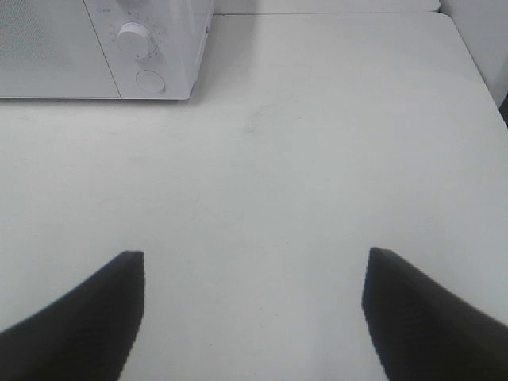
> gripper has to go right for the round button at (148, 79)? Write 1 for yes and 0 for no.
0
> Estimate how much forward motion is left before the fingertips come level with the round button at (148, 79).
40.1 centimetres from the fingertips.
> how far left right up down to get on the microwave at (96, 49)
Just 17.4 centimetres left and 4.3 centimetres up.
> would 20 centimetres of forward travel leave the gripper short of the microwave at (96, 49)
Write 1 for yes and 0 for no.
1
